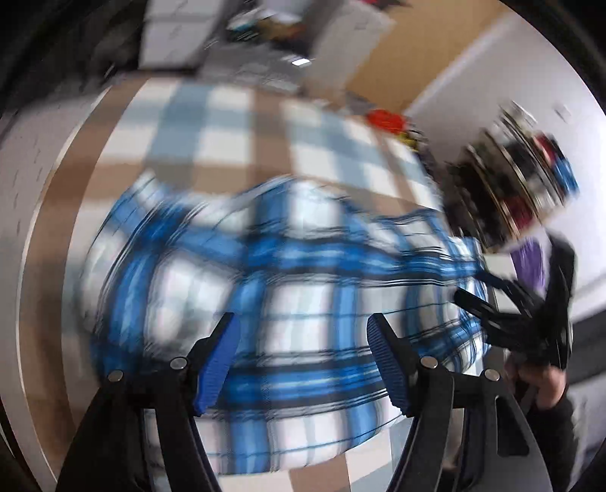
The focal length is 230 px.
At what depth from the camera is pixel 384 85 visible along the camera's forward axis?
1359 millimetres

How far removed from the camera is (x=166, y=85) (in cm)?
25.7

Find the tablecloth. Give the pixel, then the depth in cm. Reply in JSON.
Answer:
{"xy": [234, 125], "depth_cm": 28.4}

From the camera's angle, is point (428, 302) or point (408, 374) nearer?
point (408, 374)

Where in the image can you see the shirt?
(287, 302)

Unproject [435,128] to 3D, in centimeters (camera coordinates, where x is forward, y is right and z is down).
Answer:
(136.3, 102.1, -99.4)

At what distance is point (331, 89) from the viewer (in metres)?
1.015

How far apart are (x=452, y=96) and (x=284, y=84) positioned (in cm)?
134.4

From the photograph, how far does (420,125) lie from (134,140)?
77.34 inches

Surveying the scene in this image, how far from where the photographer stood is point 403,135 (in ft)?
4.306

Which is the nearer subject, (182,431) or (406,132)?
(182,431)

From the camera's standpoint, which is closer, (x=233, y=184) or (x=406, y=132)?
(x=233, y=184)

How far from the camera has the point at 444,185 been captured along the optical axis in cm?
122.8

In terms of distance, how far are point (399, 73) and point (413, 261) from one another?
5.945 ft

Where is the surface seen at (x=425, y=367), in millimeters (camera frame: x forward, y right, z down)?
(68, 44, 39)

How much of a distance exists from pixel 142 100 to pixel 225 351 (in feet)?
1.244

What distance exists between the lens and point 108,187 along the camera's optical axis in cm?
17.8

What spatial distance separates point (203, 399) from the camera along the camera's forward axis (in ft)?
0.206

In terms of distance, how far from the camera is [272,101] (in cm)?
34.4
